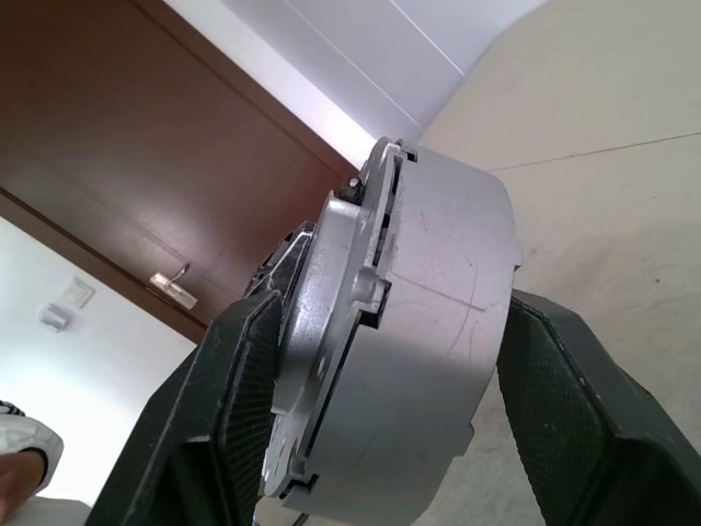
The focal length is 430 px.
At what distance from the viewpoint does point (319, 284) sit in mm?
97

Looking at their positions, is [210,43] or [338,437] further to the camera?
[210,43]

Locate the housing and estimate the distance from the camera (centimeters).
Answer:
(437,319), 7.9 centimeters

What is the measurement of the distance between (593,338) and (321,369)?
0.158 feet

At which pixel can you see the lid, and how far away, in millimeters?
(328, 330), 91 millimeters

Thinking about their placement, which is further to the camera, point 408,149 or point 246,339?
point 408,149

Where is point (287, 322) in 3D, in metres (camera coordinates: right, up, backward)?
(-0.013, -0.013, -0.098)

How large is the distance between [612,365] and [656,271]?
157mm

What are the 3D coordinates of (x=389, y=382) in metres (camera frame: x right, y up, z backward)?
(0.008, -0.021, -0.079)

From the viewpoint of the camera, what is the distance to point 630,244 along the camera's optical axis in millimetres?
212

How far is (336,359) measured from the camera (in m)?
0.08

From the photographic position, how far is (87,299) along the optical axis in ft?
3.95

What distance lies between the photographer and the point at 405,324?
0.256 ft

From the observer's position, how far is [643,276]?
19.4 cm

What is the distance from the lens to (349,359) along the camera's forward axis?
0.08 m

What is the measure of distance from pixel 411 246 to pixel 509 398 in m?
0.04

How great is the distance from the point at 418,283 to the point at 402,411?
0.02 meters

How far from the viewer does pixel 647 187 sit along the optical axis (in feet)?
0.74

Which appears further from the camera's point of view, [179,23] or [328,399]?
[179,23]
